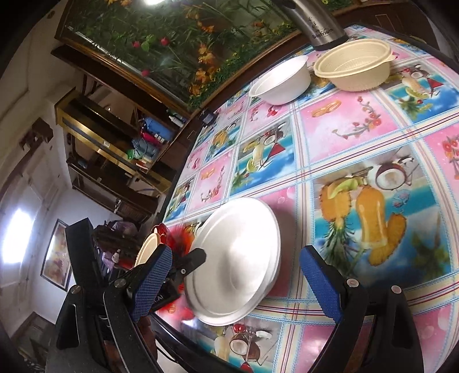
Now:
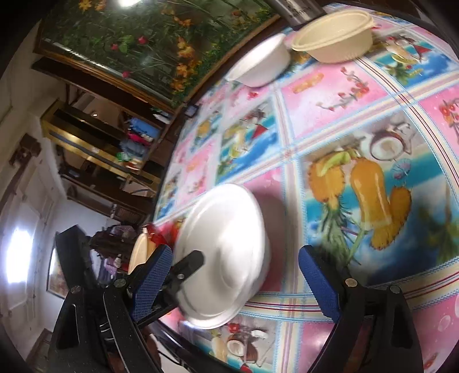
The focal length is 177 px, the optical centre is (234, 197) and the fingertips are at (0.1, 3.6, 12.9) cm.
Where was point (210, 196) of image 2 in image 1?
[228, 206]
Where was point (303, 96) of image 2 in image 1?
[320, 121]
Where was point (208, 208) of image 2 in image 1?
[225, 218]
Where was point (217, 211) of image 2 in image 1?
[233, 221]
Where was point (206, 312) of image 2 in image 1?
[216, 310]
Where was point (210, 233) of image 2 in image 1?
[224, 240]
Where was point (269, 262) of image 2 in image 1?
[278, 270]
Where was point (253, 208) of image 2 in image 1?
[271, 222]
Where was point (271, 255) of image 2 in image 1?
[280, 265]
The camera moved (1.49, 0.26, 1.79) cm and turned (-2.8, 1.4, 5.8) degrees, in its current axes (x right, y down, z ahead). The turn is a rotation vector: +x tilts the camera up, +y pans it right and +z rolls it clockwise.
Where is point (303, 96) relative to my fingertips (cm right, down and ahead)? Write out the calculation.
Same point in image 1: (320, 121)
Lens distortion: too large to triangulate
Depth ≈ 19.5 cm
Right of the camera ≈ 9.2 cm
Down from the camera ≈ -13.5 cm
Offset = (right, down, depth) - fingertips = (9.2, -13.5, 19.5) - (0.1, 3.6, 12.9) = (9.1, -17.1, 6.6) cm
Is that point where the fingertips would close? no
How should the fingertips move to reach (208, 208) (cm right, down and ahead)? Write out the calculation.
Same point in image 1: (225, 218)
Lens distortion: too large to triangulate
Depth ≈ 18.6 cm
Right of the camera = (x - centre x) × depth / focal length = (208 - 234) × 18.6 / 177 = -2.7 cm
Down from the camera = (y - centre y) × depth / focal length = (208 - 197) × 18.6 / 177 = 1.2 cm
Offset = (right, down, depth) - fingertips = (-2.7, 1.2, 18.6) - (0.1, 3.6, 12.9) = (-2.8, -2.4, 5.7) cm
Is that point where the fingertips would close? no
